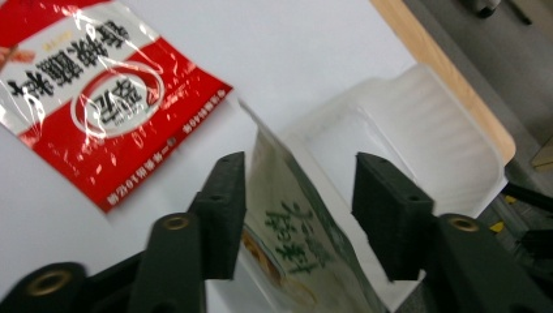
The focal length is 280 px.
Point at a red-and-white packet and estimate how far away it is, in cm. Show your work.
Pixel: (106, 97)
Edges: (31, 148), (139, 20)
Apparent span = sqrt((139 - 31)^2 + (148 - 20)^2) = 167 px
Real span: about 15.6 cm
Distance = focal length * real span / apparent span = 280 * 15.6 / 167 = 26.2 cm
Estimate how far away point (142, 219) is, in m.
0.237
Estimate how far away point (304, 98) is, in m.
0.319
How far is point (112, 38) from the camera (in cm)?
27.0
